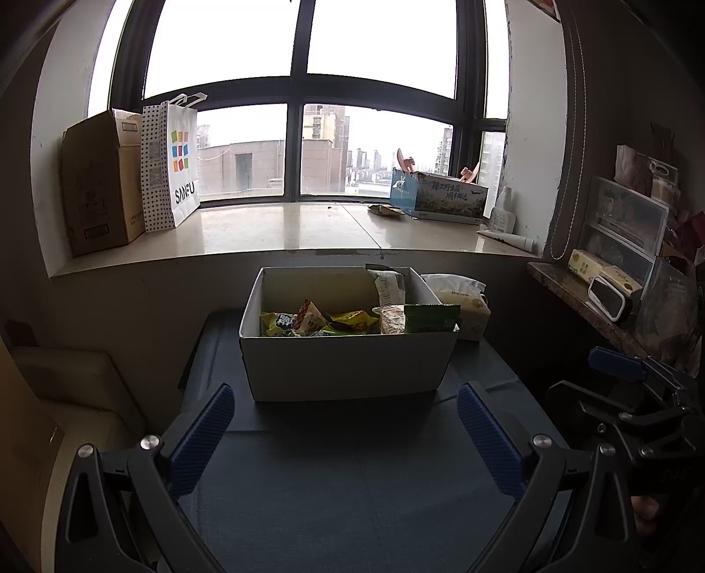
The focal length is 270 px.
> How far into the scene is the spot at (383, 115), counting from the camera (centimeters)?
Approximately 90.1 cm.
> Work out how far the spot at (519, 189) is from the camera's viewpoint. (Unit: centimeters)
Approximately 73.3 cm.
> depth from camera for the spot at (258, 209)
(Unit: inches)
Approximately 33.5 in.
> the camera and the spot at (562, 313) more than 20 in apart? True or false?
True.
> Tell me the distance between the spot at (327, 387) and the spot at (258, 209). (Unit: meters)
Approximately 0.714 m.
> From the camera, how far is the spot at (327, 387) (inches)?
Approximately 14.4 in.
